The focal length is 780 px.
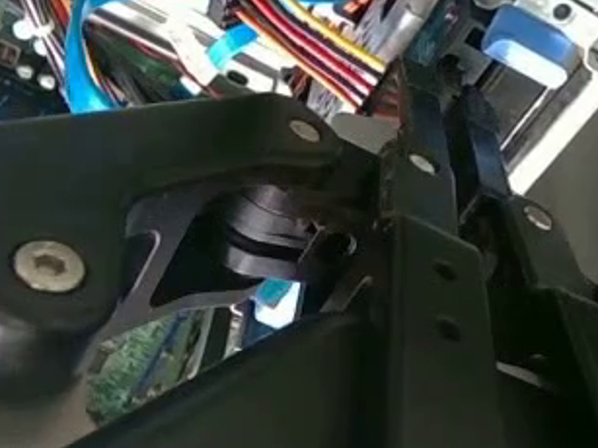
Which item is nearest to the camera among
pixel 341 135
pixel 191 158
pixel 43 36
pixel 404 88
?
pixel 191 158

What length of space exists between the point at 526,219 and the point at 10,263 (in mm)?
82

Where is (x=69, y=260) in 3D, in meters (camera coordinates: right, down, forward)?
(-0.022, 0.003, 0.078)

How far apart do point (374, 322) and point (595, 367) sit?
2.7cm

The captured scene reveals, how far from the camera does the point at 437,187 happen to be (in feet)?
0.390

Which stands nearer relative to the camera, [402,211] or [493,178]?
[402,211]

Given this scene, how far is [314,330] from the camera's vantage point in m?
0.088

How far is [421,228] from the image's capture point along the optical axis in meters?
0.099

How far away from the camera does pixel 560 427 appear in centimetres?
8.9

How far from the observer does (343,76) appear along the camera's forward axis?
16.3 centimetres

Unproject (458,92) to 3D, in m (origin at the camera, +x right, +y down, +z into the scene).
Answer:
(0.033, -0.027, 0.155)

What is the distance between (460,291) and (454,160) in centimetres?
5.9

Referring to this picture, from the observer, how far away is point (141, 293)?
101 millimetres

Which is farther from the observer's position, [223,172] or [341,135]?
[341,135]

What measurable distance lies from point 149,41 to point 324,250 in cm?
19.2

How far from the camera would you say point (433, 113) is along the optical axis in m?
0.143

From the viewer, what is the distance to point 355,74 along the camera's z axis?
0.160 meters

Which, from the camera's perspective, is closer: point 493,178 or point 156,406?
point 156,406

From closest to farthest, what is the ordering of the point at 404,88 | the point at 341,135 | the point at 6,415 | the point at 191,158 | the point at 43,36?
the point at 6,415 → the point at 191,158 → the point at 341,135 → the point at 404,88 → the point at 43,36

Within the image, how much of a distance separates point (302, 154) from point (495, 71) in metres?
0.058

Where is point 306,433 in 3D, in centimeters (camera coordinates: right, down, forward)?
(0.1, 2.0, 7.6)

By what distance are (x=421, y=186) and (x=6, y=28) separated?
248 millimetres

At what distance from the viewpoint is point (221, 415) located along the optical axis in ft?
0.242
